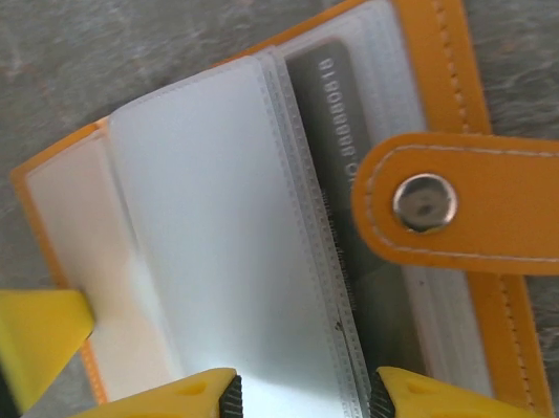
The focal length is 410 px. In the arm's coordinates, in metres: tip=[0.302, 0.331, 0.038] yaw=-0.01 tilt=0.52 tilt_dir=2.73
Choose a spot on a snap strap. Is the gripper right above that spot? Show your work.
Snap strap: at (489, 203)
Spot straight below the gripper: (317, 372)
Error right in the image: about 0.034 m
Error up in the image: about 0.044 m
Image right, in the arm's axes = (cos(yaw), sin(yaw)) = (cos(-0.01), sin(-0.01)) = (1.000, -0.010)
Image up, in the arm's axes = (-sin(yaw), cos(yaw)) = (0.010, 1.000)
Move = error right * image right + error up * image up = 0.034 * (1.000, -0.010) + 0.044 * (0.010, 1.000) = (0.034, 0.044) m
Goal = tip + move = (0.302, 0.331) + (0.034, 0.044) = (0.336, 0.375) m
Length of the move = sqrt(0.034^2 + 0.044^2) = 0.056 m
Lined up (within 0.02 m)? 0.056 >= 0.02, so no
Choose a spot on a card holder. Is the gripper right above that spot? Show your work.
Card holder: at (452, 78)
Spot straight below the gripper: (317, 372)
Error right in the image: about 0.023 m
Error up in the image: about 0.066 m
Image right, in the arm's axes = (cos(yaw), sin(yaw)) = (cos(-0.01), sin(-0.01)) = (1.000, -0.010)
Image up, in the arm's axes = (-sin(yaw), cos(yaw)) = (0.010, 1.000)
Move = error right * image right + error up * image up = 0.023 * (1.000, -0.010) + 0.066 * (0.010, 1.000) = (0.024, 0.066) m
Goal = tip + move = (0.302, 0.331) + (0.024, 0.066) = (0.326, 0.397) m
Length of the move = sqrt(0.024^2 + 0.066^2) = 0.070 m
Lined up (within 0.02 m)? 0.070 >= 0.02, so no
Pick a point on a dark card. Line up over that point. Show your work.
Dark card: at (342, 119)
Spot straight below the gripper: (317, 372)
Error right in the image: about 0.001 m
Error up in the image: about 0.059 m
Image right, in the arm's axes = (cos(yaw), sin(yaw)) = (cos(-0.01), sin(-0.01)) = (1.000, -0.010)
Image up, in the arm's axes = (-sin(yaw), cos(yaw)) = (0.010, 1.000)
Move = error right * image right + error up * image up = 0.001 * (1.000, -0.010) + 0.059 * (0.010, 1.000) = (0.002, 0.059) m
Goal = tip + move = (0.302, 0.331) + (0.002, 0.059) = (0.304, 0.390) m
Length of the move = sqrt(0.002^2 + 0.059^2) = 0.059 m
Already lined up (within 0.02 m)? 0.059 >= 0.02, so no
